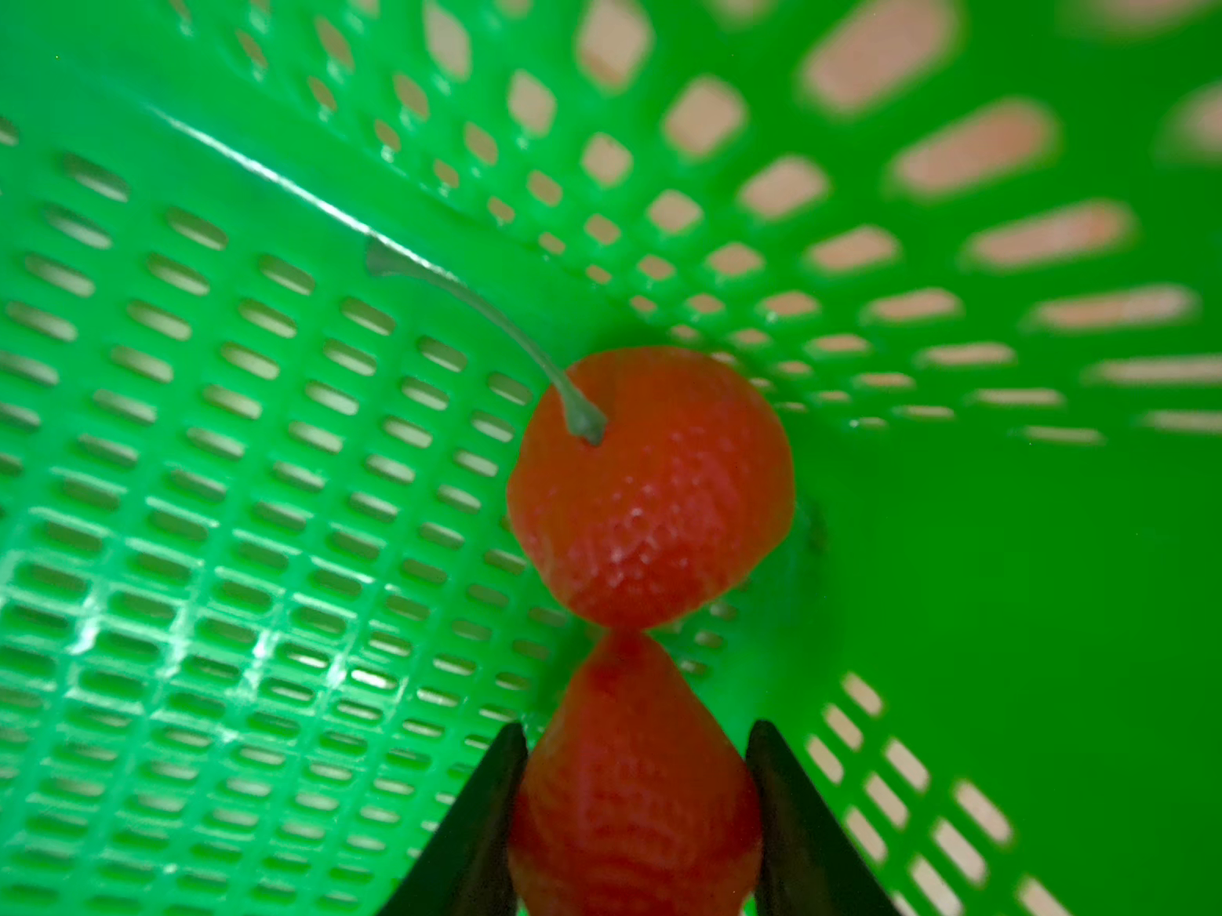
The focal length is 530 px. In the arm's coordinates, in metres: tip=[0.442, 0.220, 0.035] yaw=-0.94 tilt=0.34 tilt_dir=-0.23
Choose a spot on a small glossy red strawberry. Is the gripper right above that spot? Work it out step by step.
Small glossy red strawberry: pixel (633, 821)
Going straight down, the gripper lands at: (628, 763)
Offset right in the picture ≈ -0.004 m
Offset up in the picture ≈ 0.009 m (measured parallel to the ground, though from here the point appears below the landing spot)
Picture right, in the arm's axes = (cos(yaw), sin(yaw)) = (cos(-0.94), sin(-0.94)) = (0.590, -0.808)
Picture up, in the arm's axes = (-sin(yaw), cos(yaw)) = (0.808, 0.590)
Move = offset right * picture right + offset up * picture up = -0.004 * (0.590, -0.808) + 0.009 * (0.808, 0.590) = (0.005, 0.009) m
Goal = tip + move = (0.442, 0.220) + (0.005, 0.009) = (0.447, 0.229) m
Length of the move = sqrt(0.005^2 + 0.009^2) = 0.010 m
Lined up (within 0.02 m)? 0.010 < 0.02, so yes
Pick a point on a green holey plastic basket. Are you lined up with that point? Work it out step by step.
Green holey plastic basket: pixel (119, 488)
Going straight down, the gripper lands at: (628, 763)
Offset right in the picture ≈ -0.088 m
Offset up in the picture ≈ 0.044 m
Picture right, in the arm's axes = (cos(yaw), sin(yaw)) = (cos(-0.94), sin(-0.94)) = (0.590, -0.808)
Picture up, in the arm's axes = (-sin(yaw), cos(yaw)) = (0.808, 0.590)
Move = offset right * picture right + offset up * picture up = -0.088 * (0.590, -0.808) + 0.044 * (0.808, 0.590) = (-0.016, 0.097) m
Goal = tip + move = (0.442, 0.220) + (-0.016, 0.097) = (0.426, 0.317) m
Length of the move = sqrt((-0.016)^2 + 0.097^2) = 0.098 m
Lined up (within 0.02 m)? 0.098 >= 0.02, so no
